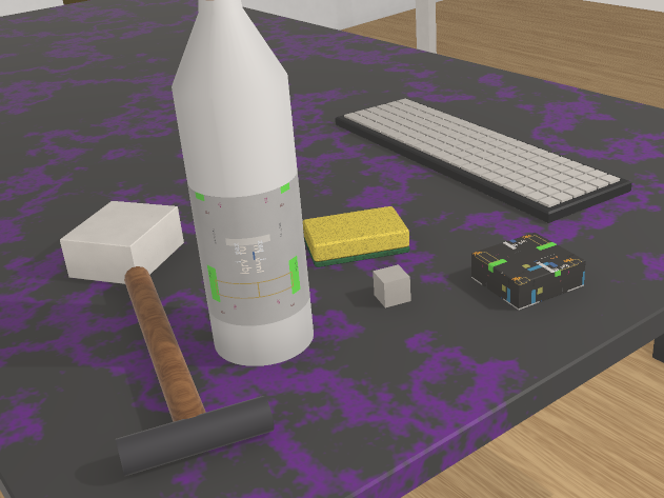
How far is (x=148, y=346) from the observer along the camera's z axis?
719mm

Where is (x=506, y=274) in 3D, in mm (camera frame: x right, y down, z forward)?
(158, 23, 760)

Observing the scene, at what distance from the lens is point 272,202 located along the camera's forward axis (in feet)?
2.14

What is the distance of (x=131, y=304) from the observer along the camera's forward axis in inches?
32.27

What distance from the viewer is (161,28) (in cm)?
191.6

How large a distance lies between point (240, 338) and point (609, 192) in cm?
47.6

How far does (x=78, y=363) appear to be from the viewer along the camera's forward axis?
0.74 meters

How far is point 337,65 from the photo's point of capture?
153.4 cm

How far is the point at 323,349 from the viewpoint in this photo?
2.384 feet

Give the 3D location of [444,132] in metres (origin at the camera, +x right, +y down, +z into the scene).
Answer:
(0.152, -0.157, 1.135)

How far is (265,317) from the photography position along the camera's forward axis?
691 mm

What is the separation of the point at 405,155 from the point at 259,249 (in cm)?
48.3

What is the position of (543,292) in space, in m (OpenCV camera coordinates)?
(0.192, 0.039, 0.763)

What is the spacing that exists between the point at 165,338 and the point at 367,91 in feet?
2.54

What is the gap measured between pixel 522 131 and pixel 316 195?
0.33 m

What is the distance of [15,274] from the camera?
2.937ft

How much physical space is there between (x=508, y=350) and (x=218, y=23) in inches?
13.77
